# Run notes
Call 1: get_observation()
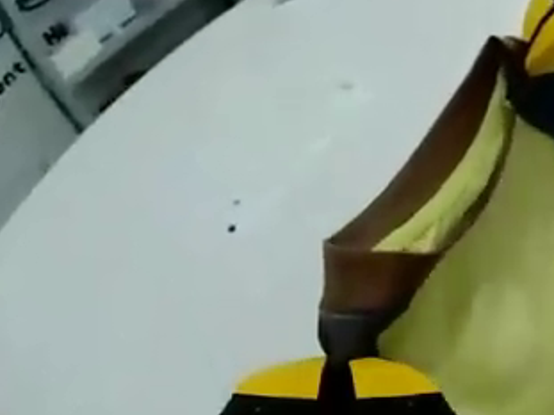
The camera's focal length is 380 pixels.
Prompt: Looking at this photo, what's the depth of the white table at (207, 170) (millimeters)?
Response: 454 millimetres.

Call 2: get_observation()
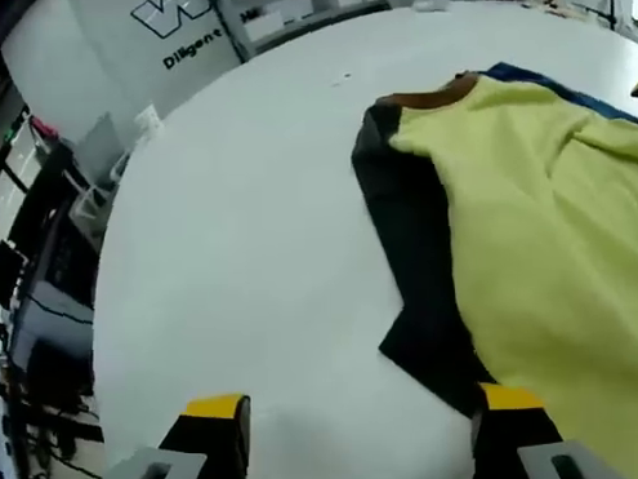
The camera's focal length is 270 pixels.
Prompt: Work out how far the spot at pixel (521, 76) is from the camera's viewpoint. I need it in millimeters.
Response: 210 millimetres.

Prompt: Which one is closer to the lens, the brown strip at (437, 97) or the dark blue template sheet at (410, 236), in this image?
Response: The dark blue template sheet.

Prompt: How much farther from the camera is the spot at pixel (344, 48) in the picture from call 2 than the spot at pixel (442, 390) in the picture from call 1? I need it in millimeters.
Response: 285 millimetres.

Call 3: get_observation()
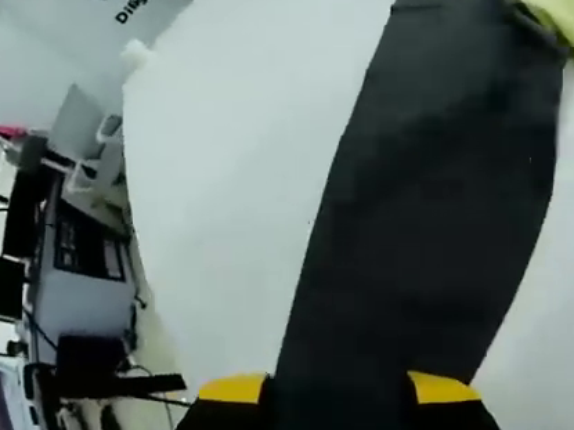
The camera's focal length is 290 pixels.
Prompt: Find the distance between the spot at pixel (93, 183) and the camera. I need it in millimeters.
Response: 1720 millimetres.

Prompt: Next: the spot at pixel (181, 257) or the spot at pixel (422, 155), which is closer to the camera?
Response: The spot at pixel (422, 155).

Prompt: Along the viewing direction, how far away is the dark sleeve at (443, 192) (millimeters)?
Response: 125 millimetres.

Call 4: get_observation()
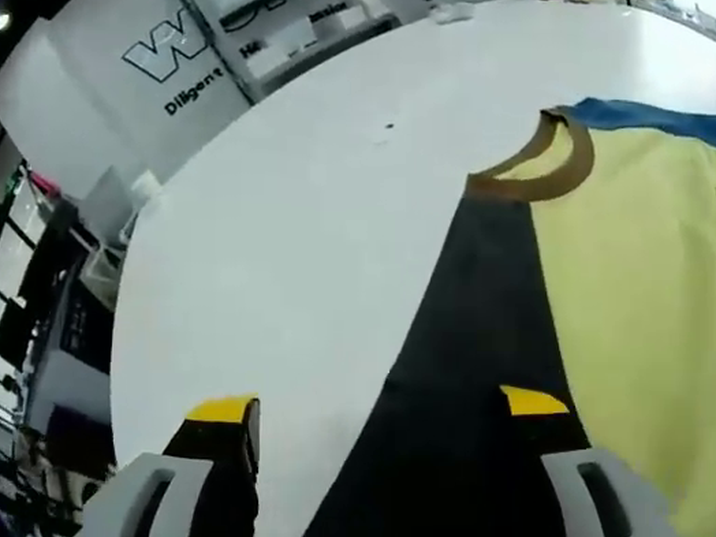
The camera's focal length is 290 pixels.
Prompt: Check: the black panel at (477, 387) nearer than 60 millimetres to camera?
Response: No.

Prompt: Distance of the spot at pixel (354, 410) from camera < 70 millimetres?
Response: No.

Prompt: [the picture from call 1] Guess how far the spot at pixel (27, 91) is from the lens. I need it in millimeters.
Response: 1900 millimetres.

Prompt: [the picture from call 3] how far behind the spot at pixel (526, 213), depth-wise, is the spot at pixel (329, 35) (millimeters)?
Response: 127 millimetres.

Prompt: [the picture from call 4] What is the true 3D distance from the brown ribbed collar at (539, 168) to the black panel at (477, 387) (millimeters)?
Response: 157 millimetres.

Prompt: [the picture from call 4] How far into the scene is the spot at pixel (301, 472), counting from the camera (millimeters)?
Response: 134 millimetres.

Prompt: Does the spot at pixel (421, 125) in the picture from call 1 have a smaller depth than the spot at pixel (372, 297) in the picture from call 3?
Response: No.

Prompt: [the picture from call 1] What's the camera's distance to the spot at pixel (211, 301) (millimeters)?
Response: 324 millimetres.

